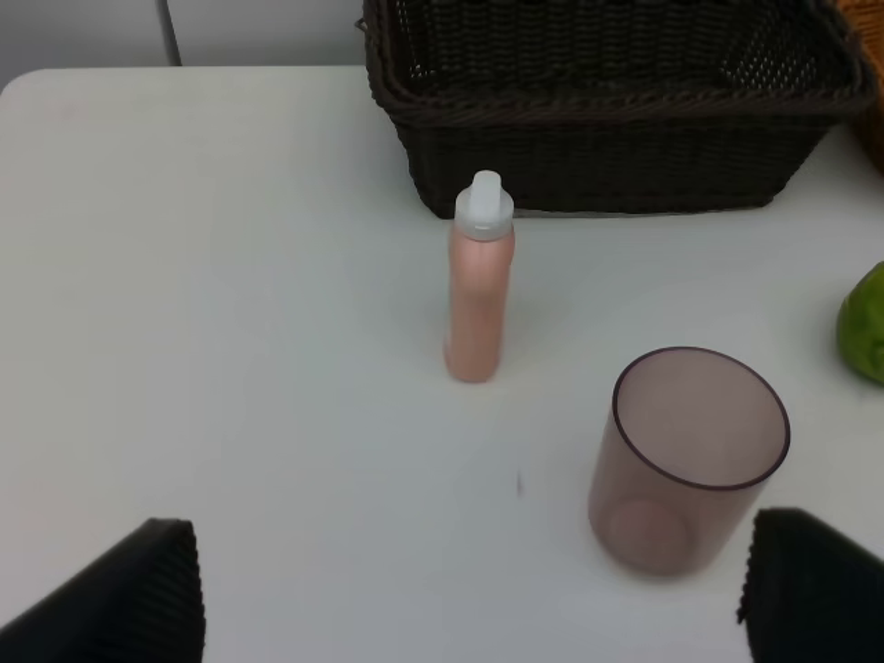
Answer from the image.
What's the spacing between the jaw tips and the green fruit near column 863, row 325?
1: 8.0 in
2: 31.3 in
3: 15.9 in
3
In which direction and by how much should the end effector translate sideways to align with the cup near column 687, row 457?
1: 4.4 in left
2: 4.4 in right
2
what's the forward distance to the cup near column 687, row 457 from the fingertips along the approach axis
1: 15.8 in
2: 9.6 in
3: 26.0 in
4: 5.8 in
2
